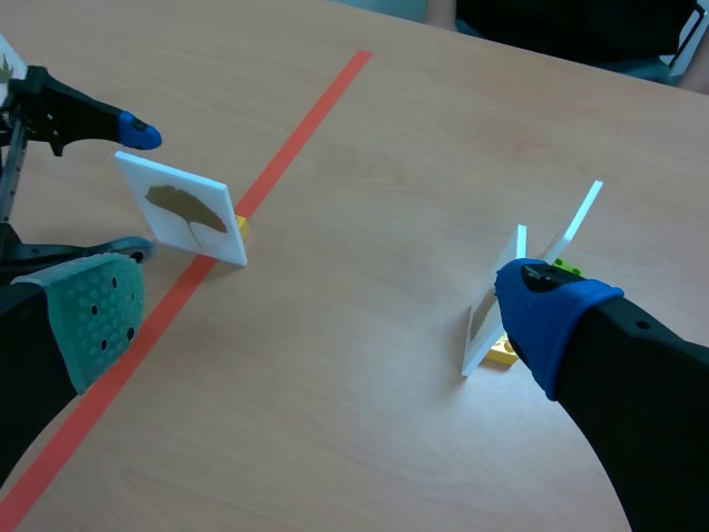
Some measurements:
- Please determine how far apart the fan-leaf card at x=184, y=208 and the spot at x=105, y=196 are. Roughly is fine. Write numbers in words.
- fifteen centimetres
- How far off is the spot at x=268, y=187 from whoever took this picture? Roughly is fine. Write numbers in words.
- forty-four centimetres
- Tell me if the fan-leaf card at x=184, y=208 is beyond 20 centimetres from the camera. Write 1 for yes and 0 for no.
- 1
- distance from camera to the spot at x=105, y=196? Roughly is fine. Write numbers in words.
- forty-three centimetres
